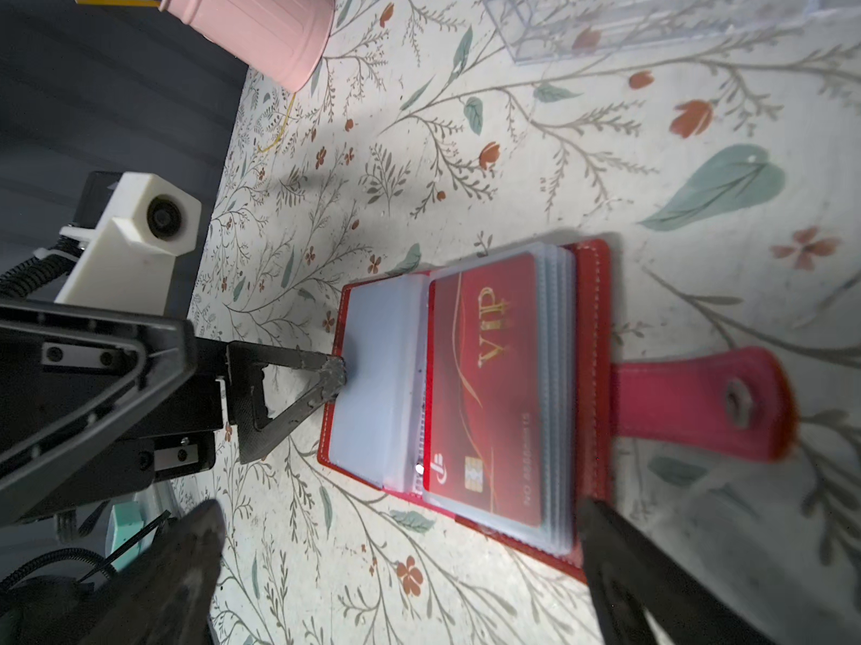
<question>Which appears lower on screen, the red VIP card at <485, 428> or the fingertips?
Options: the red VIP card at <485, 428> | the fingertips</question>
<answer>the fingertips</answer>
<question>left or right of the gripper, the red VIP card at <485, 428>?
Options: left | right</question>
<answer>right</answer>
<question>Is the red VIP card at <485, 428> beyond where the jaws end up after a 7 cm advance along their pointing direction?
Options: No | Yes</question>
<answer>No</answer>
